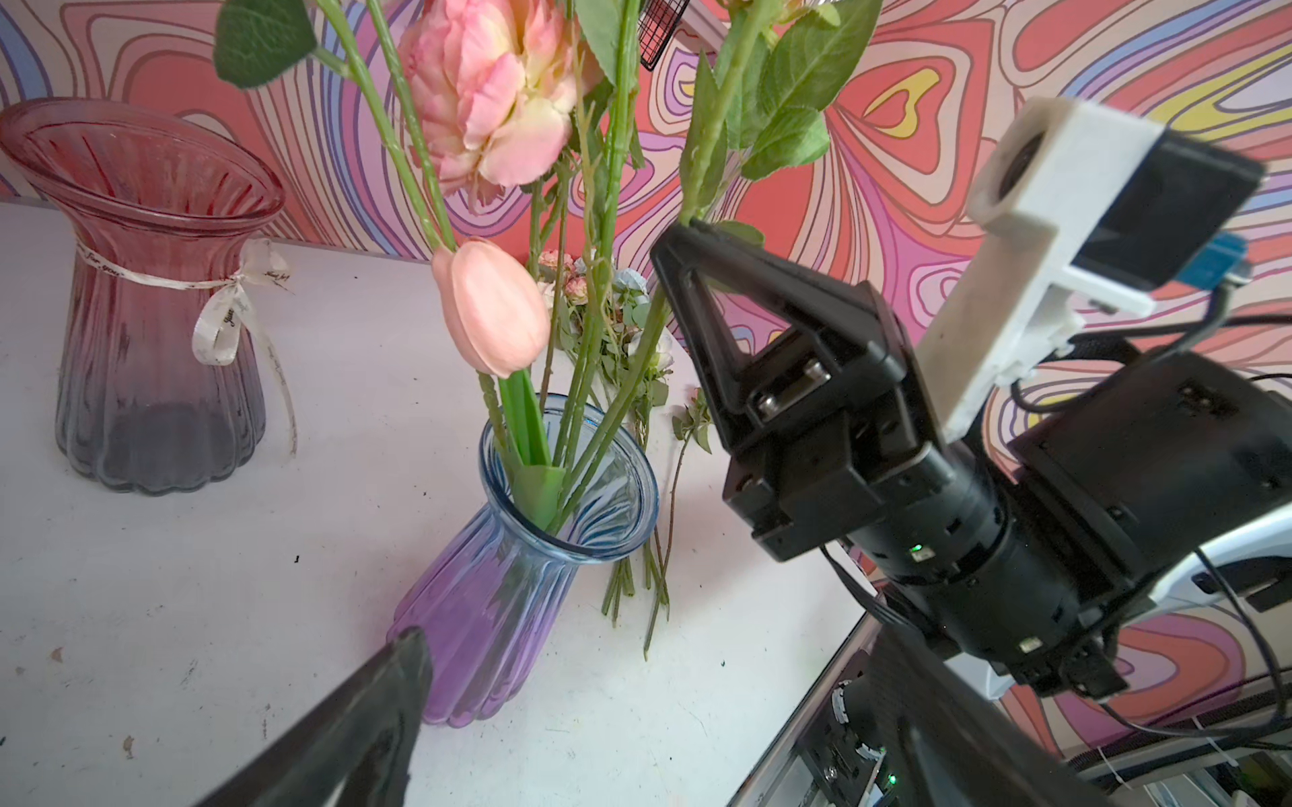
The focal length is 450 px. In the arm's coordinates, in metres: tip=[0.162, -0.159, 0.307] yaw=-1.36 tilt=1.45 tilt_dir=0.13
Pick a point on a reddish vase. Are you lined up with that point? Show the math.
Reddish vase: pixel (149, 314)
Spot straight below the gripper: below the picture
Gap right in the picture ≈ -0.224 m
Gap up in the picture ≈ 0.181 m
Picture right, in the arm's axes = (cos(yaw), sin(yaw)) = (cos(-1.36), sin(-1.36)) = (0.209, -0.978)
Picture up, in the arm's axes = (-sin(yaw), cos(yaw)) = (0.978, 0.209)
Move = gap right × picture right + gap up × picture up = -0.224 × (0.209, -0.978) + 0.181 × (0.978, 0.209) = (0.130, 0.257) m
Goal = tip + move = (0.162, -0.159) + (0.130, 0.257) = (0.292, 0.098) m
Length of the move = √(0.130² + 0.257²) = 0.288 m
Lined up (within 0.02 m)? 0.288 ≥ 0.02, so no
